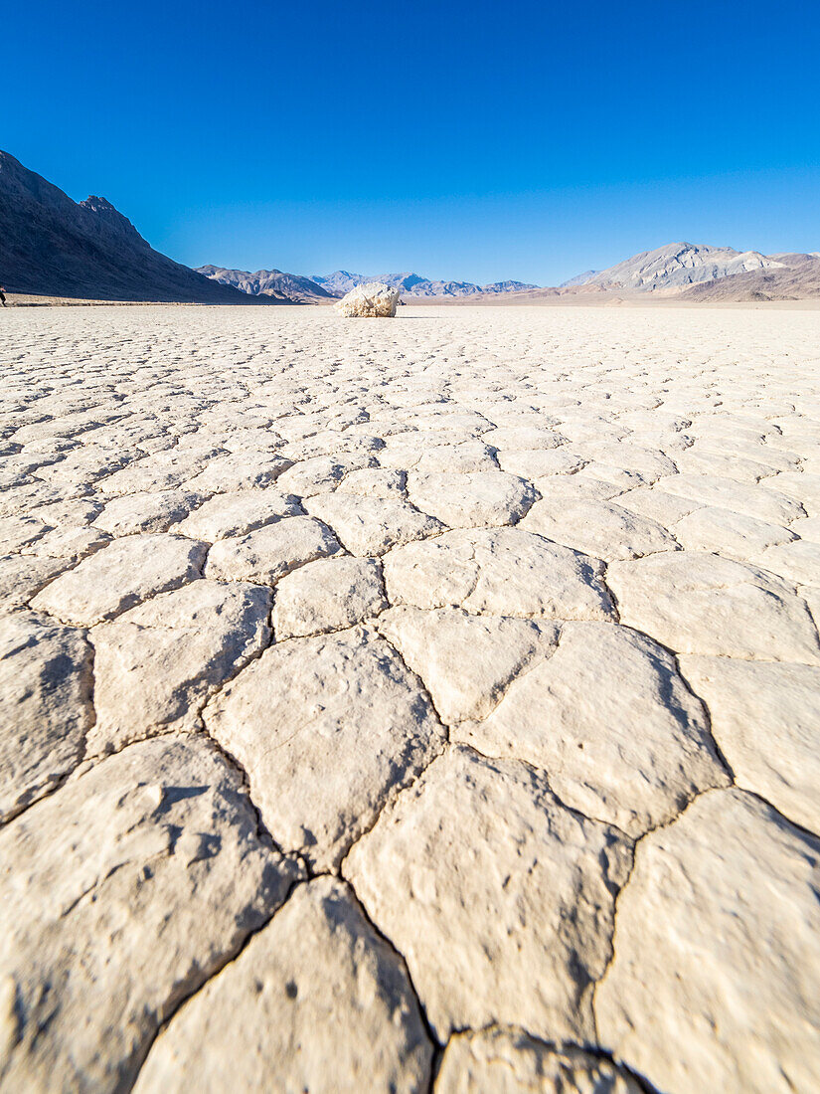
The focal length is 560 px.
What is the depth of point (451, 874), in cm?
162.2
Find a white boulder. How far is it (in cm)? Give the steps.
Pixel: (370, 301)
Edge pixels: (335, 305), (398, 296)
Apparent size = sqrt((398 - 335)^2 + (305 - 296)^2) = 64 px
True size: about 33.0 cm
Distance from the camera = focal length * true size / apparent size = 560 * 33.0 / 64 = 288.8 cm
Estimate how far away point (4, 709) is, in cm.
164.4
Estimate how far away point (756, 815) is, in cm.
162.8
